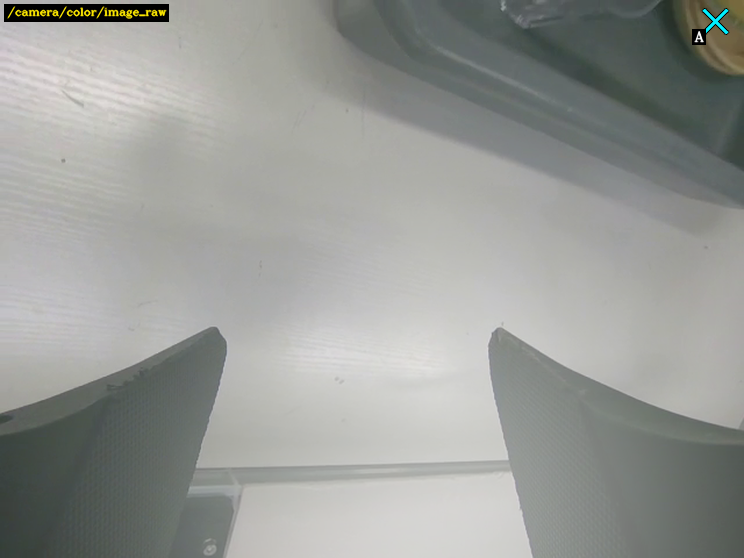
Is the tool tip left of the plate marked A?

Yes

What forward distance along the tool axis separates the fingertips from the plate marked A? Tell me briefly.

Approximately 33.3 cm.

